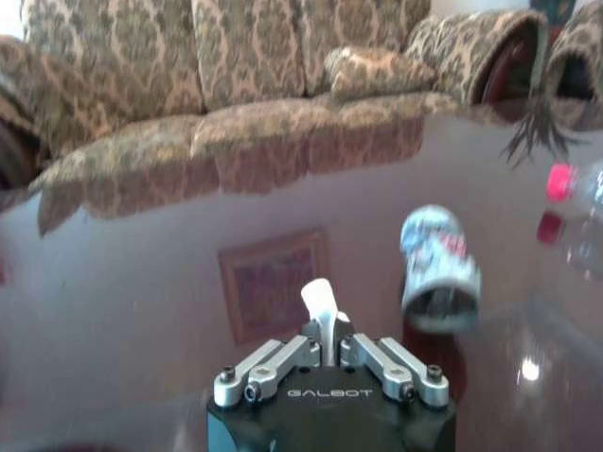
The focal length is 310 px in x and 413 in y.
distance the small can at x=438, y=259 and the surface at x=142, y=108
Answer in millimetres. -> Approximately 1614 mm
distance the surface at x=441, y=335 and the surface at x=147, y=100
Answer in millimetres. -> Approximately 1633 mm
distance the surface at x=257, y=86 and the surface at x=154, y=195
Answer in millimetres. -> Approximately 1137 mm
